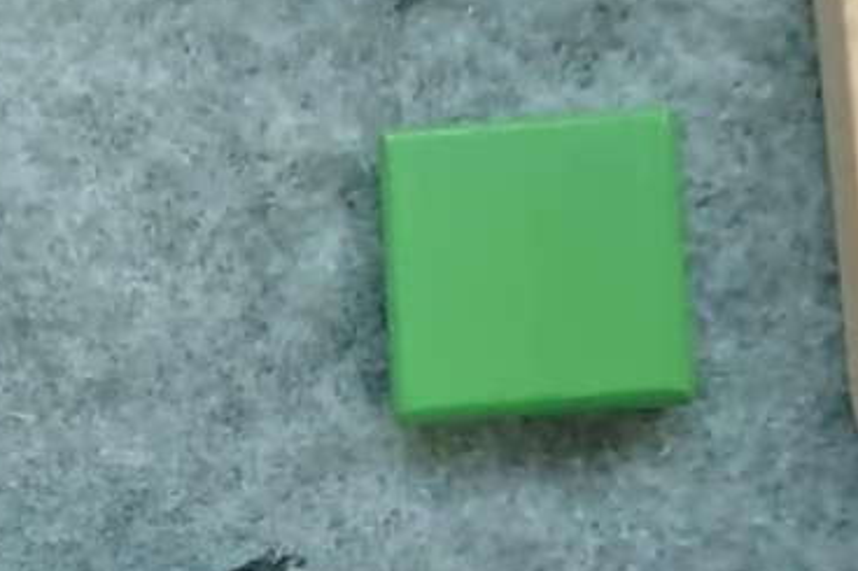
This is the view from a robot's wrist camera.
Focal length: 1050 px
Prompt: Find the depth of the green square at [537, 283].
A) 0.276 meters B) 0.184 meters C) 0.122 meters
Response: C

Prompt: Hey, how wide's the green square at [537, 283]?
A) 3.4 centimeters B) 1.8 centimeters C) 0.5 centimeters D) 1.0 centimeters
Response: A

